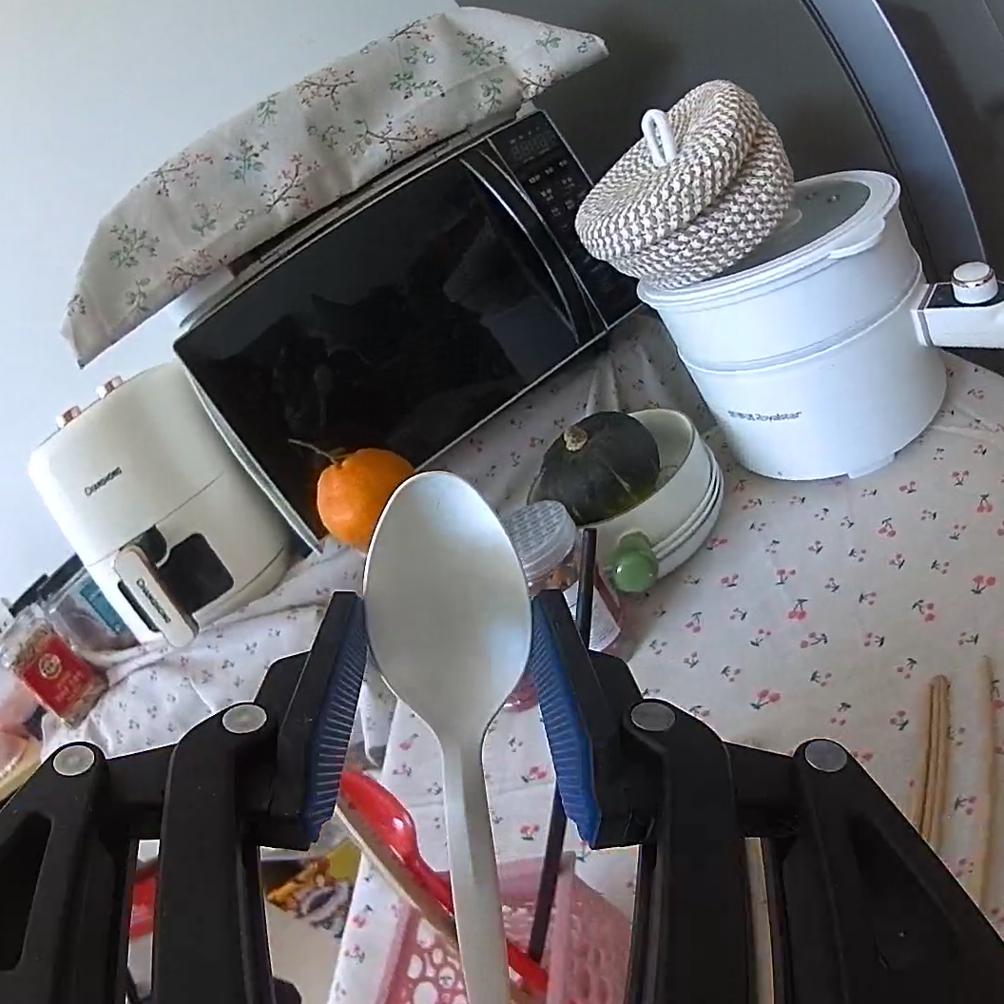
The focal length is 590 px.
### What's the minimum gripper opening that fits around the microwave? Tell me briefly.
Close to 0.259 metres.

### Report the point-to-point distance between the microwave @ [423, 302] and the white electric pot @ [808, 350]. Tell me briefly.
Approximately 0.350 metres.

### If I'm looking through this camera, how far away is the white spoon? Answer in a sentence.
It's 0.126 metres away.

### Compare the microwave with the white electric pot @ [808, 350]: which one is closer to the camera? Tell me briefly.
The white electric pot, it seems.

